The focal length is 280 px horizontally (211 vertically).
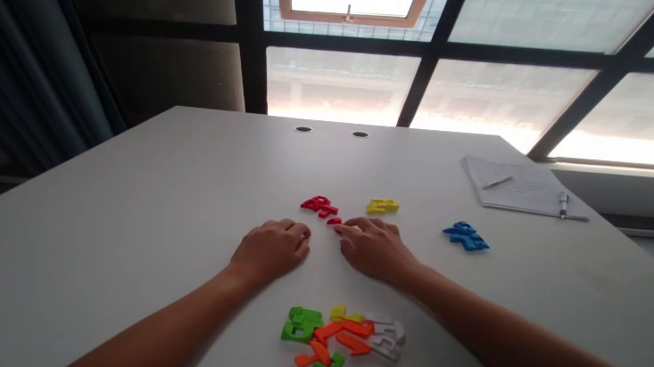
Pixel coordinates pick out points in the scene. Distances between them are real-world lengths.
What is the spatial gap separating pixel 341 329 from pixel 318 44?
155.4cm

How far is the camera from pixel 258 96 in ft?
5.152

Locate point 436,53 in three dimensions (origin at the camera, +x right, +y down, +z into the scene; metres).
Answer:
(0.456, -0.713, 1.403)

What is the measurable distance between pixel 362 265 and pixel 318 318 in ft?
0.401

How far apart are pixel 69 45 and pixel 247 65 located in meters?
0.759

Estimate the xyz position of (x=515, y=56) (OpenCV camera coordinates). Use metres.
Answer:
(0.826, -0.724, 1.486)

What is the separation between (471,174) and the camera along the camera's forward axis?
792 millimetres

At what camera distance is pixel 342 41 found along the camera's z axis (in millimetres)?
1446

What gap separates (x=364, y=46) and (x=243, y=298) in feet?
5.087

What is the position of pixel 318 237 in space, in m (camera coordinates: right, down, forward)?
(-0.015, 0.129, 0.477)

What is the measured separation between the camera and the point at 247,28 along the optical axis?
137.7 cm

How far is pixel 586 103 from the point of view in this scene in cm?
165.9

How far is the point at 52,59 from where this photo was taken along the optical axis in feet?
4.150

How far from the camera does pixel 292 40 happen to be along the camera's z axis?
1.413 m

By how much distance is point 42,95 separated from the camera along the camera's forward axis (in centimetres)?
131.6

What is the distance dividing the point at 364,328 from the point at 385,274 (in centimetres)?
10.0

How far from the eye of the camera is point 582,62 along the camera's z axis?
1556mm

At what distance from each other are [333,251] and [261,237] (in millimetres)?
128
